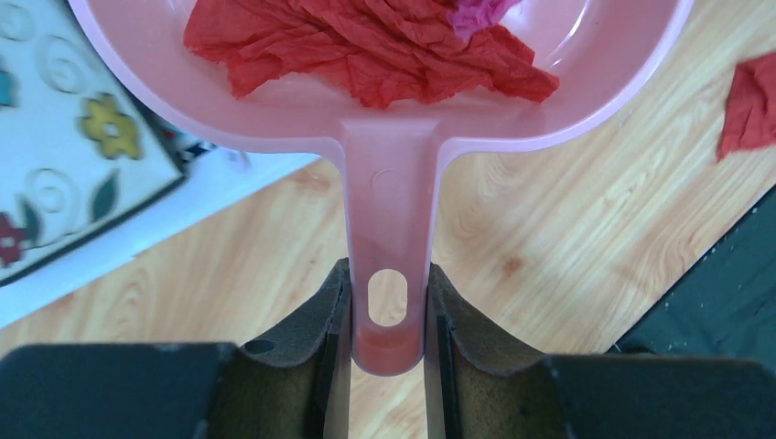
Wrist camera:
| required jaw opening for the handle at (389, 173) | 2.4cm |
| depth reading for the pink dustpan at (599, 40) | 11.0cm |
